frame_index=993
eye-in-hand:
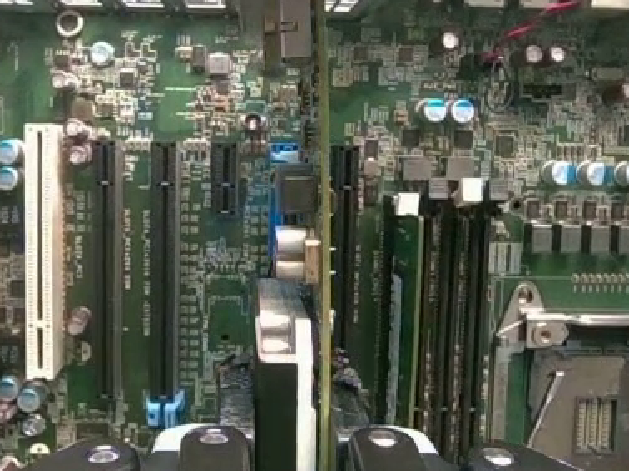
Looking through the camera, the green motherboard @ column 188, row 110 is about 22 centimeters away.
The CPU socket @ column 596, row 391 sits 25 centimeters from the camera.
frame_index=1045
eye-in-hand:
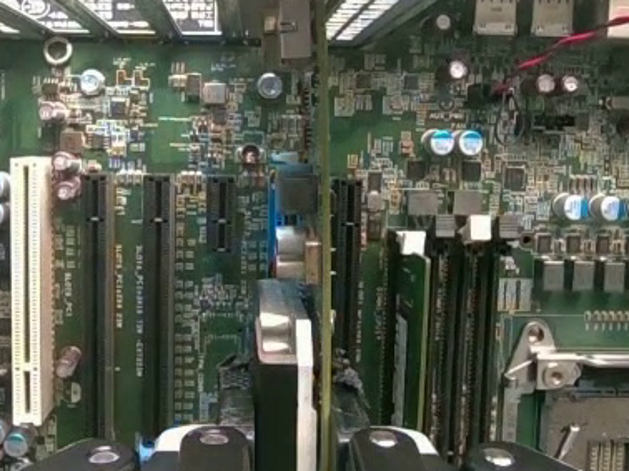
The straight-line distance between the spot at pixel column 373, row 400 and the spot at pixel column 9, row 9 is 17 centimeters.
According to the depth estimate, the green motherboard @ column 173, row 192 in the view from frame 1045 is 21 centimeters from the camera.
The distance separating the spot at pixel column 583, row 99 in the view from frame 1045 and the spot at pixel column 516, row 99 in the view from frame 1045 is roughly 2 centimeters.
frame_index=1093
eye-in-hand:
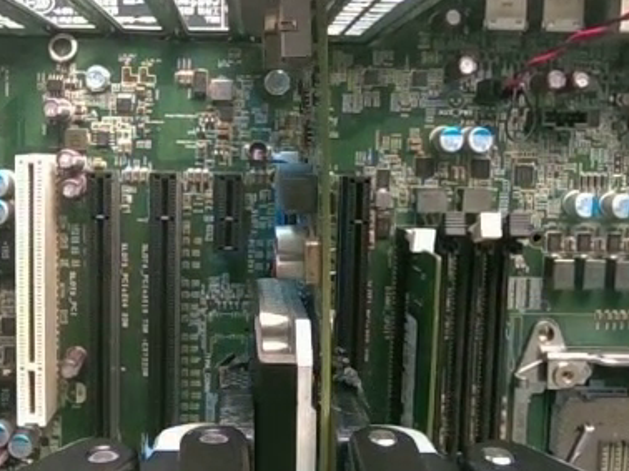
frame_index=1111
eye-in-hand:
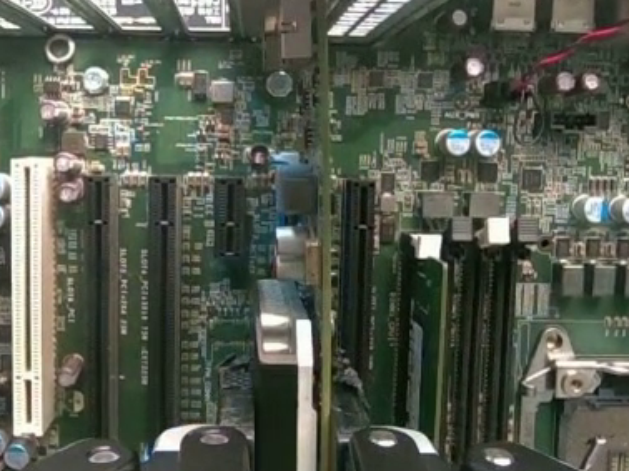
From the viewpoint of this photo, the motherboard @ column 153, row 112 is 20 centimeters away.
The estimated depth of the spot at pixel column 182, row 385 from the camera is 22 centimeters.
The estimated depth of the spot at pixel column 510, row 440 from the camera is 23 centimeters.
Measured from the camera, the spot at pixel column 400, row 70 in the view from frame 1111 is 21 centimeters away.
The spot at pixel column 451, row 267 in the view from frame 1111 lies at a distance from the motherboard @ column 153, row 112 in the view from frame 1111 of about 11 centimeters.
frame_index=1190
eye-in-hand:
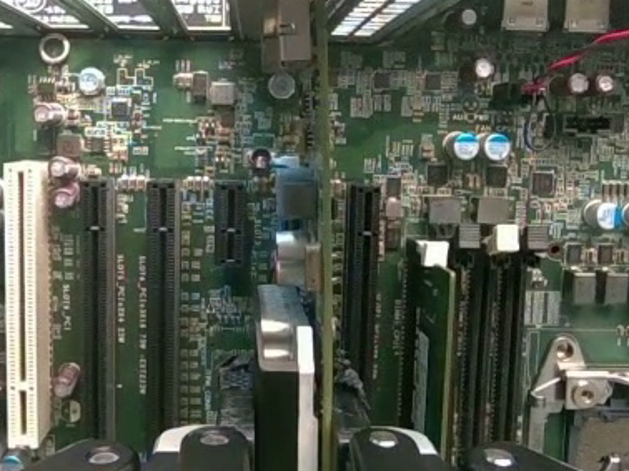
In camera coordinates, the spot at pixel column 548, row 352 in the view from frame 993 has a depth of 25 centimeters.
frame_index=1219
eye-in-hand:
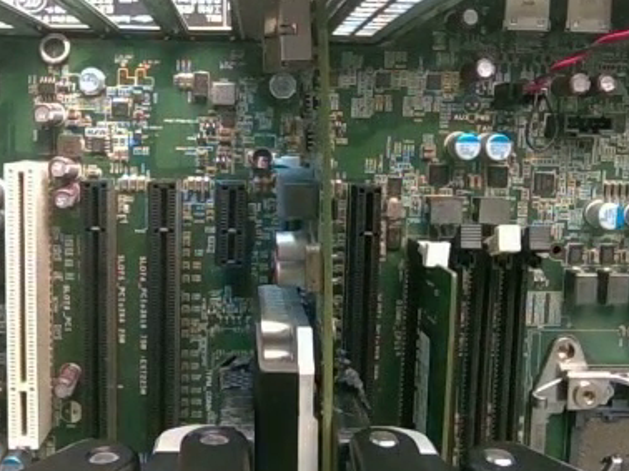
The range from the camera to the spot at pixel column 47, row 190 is 19 centimeters.
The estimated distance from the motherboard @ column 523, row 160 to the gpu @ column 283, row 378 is 13 centimeters.
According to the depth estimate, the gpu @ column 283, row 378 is 12 centimeters from the camera.
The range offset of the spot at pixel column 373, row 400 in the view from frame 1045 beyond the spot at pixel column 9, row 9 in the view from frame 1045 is 7 centimeters.
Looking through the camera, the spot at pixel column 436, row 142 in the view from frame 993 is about 23 centimeters away.
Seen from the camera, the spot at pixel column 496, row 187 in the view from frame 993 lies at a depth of 22 centimeters.
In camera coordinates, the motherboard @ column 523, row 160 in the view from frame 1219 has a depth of 21 centimeters.
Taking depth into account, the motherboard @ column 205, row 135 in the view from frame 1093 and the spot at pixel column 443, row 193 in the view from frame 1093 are 8 centimeters apart.
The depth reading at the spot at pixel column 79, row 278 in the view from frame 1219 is 20 centimeters.
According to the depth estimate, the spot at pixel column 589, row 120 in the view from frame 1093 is 22 centimeters from the camera.
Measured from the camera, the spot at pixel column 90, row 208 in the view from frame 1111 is 20 centimeters away.
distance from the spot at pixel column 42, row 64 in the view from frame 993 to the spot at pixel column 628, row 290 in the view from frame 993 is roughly 22 centimeters
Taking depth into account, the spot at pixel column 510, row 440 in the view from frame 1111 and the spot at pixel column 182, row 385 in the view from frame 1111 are 11 centimeters apart.
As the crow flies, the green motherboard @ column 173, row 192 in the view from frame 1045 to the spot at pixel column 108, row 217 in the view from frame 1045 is 2 centimeters.
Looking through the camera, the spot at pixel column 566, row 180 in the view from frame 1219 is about 21 centimeters away.
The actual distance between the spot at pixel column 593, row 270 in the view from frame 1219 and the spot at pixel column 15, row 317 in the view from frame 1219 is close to 18 centimeters.
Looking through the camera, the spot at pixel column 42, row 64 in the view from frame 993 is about 21 centimeters away.
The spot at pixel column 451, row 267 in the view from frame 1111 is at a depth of 22 centimeters.
